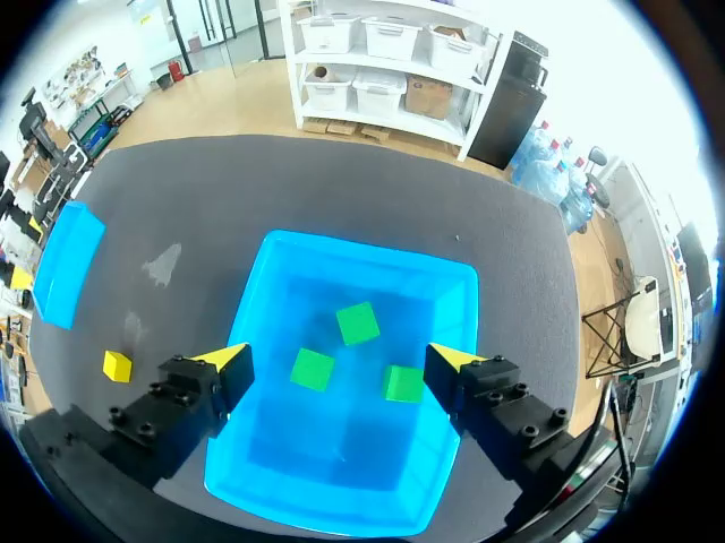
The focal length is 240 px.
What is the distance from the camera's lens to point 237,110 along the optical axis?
1.554 metres

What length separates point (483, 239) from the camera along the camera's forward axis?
26.1cm

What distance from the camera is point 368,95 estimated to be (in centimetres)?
109.7

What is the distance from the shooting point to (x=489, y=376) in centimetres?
6.7

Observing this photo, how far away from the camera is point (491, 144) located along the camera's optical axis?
45.34 inches

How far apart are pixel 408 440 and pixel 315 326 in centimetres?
14.2

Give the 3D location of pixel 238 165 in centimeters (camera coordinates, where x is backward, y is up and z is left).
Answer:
(-31.3, 14.8, 16.5)

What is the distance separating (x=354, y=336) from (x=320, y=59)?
135.6 cm

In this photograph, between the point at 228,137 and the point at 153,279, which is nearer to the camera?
the point at 153,279

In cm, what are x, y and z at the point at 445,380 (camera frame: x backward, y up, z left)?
(-8.9, -5.1, -4.2)

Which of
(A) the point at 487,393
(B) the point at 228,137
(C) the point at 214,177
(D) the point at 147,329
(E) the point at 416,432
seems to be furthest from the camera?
(B) the point at 228,137

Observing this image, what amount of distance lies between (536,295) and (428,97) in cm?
138.1

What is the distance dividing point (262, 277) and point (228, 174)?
0.226 metres

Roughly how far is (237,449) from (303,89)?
175.0 cm

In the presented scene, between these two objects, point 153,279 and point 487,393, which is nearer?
point 487,393

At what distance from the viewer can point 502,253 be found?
9.96 inches

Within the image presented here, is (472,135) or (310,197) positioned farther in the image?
(472,135)

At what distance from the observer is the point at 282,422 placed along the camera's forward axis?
17.8 cm

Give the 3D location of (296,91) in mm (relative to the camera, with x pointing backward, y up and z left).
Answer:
(-1146, 1046, 313)

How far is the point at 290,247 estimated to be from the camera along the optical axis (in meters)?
0.181

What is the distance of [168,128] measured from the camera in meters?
1.555

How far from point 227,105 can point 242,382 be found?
2.361 m

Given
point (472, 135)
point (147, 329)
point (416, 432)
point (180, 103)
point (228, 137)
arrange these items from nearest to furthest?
point (416, 432) < point (147, 329) < point (228, 137) < point (472, 135) < point (180, 103)
